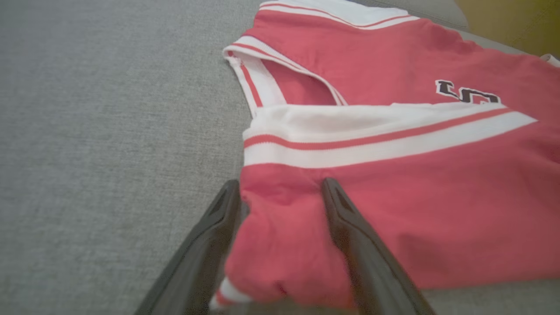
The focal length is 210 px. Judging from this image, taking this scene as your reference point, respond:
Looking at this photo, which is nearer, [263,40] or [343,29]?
[263,40]

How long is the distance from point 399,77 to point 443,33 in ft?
0.327

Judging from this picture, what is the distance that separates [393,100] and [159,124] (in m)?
0.143

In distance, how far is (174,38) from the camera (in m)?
0.148

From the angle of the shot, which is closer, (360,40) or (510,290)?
(510,290)

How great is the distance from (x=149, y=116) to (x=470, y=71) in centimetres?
25.1

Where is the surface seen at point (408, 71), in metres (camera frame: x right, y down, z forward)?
(0.099, -0.074, 0.162)

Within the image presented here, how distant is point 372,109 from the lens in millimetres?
119

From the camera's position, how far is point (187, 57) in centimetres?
13.9

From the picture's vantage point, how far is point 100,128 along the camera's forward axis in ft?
0.338

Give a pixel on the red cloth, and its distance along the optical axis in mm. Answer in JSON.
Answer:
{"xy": [393, 197], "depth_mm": 105}

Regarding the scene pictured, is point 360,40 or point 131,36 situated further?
point 360,40

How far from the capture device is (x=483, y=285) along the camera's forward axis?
0.098m

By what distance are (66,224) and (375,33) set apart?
9.51 inches

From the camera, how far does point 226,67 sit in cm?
13.9

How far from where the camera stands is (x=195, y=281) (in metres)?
0.061

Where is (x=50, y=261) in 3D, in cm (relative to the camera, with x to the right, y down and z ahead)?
(-8.5, 3.5, 7.5)

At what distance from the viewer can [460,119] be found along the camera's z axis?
0.117m
